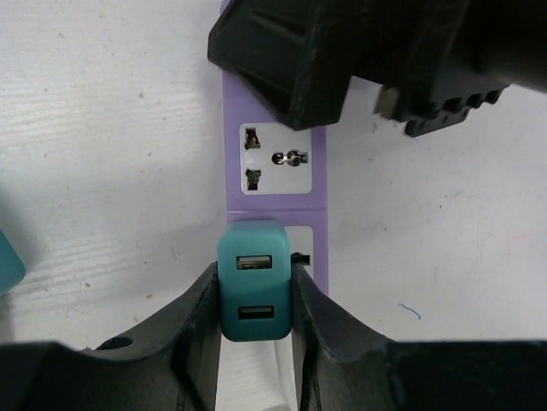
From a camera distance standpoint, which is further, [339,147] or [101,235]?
[339,147]

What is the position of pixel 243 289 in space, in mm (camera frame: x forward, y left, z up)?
(121, 11, -29)

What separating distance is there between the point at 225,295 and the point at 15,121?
0.462 ft

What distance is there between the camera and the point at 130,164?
0.614 ft

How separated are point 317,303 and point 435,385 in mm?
67

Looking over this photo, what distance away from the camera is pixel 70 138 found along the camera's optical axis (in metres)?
0.178

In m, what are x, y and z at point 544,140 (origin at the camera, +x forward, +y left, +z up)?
(0.260, -0.207, 0.049)

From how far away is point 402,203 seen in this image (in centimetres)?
23.5

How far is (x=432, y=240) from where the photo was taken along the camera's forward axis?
24.6 cm

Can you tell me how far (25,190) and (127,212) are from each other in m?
0.049

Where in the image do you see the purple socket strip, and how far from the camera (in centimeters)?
(275, 163), 16.3 centimeters

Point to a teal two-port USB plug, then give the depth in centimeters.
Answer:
(253, 253), 12.1 centimeters

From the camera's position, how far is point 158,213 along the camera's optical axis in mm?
195

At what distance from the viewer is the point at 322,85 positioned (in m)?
0.102

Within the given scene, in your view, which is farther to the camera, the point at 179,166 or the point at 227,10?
the point at 179,166

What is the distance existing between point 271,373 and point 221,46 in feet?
0.643

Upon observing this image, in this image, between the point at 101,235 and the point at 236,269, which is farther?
the point at 101,235

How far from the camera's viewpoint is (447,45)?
0.090 meters

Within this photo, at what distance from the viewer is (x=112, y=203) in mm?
188
